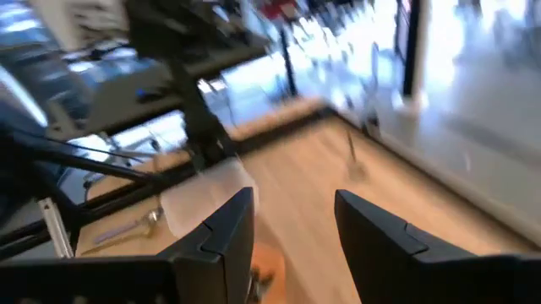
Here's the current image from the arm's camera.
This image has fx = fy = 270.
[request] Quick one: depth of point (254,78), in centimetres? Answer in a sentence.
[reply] Seen from the camera, point (254,78) lies at a depth of 345.9 centimetres.
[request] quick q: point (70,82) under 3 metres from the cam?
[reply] Yes.
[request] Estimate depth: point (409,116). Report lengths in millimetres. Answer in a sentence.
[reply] The distance from the camera to point (409,116) is 2216 millimetres.
